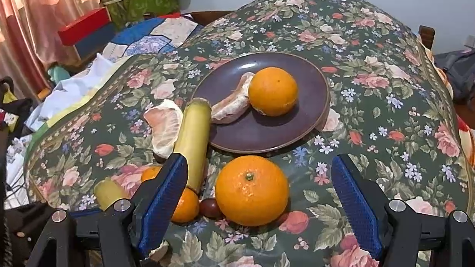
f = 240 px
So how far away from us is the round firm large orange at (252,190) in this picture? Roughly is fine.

7 in or so.

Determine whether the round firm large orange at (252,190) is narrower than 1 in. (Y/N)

N

